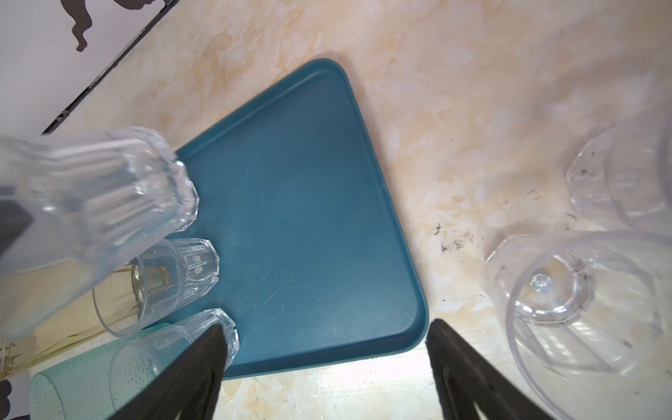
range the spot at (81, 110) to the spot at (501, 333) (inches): 28
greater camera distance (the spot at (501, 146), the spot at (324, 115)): spot at (324, 115)
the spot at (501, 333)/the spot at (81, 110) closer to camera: spot at (501, 333)
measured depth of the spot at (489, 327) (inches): 7
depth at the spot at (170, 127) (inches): 14
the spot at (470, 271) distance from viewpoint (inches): 8
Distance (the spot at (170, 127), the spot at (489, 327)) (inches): 17
